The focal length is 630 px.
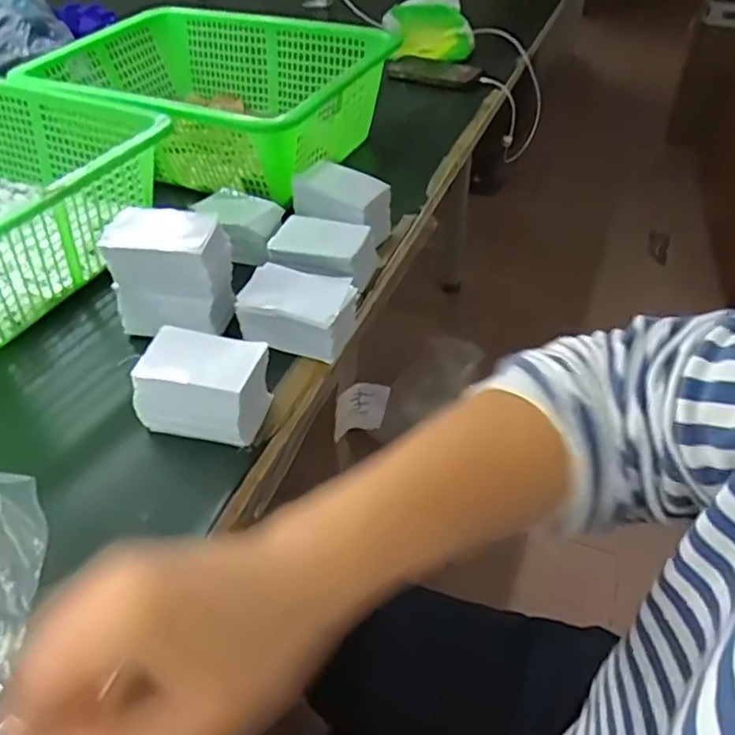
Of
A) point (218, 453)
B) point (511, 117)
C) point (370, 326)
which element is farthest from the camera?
point (370, 326)

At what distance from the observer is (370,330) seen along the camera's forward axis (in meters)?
1.43

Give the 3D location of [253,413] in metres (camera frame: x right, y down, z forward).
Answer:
(-0.086, 0.035, 0.470)

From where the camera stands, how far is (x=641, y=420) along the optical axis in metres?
0.31

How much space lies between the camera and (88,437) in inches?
26.51

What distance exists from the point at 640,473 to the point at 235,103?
0.78 metres

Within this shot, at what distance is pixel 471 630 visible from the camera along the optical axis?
61.7 cm

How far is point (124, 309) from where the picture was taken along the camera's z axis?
1.815 ft

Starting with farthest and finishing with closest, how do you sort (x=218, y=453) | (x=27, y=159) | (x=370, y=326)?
1. (x=370, y=326)
2. (x=27, y=159)
3. (x=218, y=453)

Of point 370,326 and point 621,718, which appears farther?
point 370,326

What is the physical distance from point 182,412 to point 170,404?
1.0cm

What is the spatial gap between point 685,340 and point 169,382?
0.33 metres

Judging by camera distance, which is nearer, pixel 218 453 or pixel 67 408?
pixel 218 453

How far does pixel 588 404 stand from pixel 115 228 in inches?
15.51

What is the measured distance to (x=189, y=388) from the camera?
443 mm

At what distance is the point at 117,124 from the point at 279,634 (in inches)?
22.95

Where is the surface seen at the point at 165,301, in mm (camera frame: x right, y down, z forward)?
(-174, -57, 537)

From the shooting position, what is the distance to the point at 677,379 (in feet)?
0.96

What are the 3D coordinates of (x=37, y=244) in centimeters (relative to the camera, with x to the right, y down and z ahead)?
(-28.7, -10.7, 54.4)

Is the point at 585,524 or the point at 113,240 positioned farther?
the point at 113,240

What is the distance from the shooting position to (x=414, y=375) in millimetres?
1450

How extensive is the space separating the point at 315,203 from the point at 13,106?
38.3 cm

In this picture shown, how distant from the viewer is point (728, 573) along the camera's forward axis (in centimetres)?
27.9
